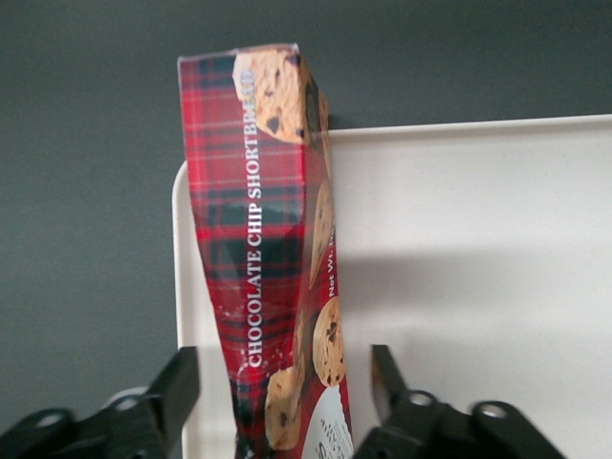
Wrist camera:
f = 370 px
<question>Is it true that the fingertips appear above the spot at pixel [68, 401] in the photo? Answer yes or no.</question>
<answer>Yes</answer>
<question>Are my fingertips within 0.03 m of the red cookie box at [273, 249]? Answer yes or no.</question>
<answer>No</answer>
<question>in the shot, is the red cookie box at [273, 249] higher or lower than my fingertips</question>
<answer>Higher</answer>
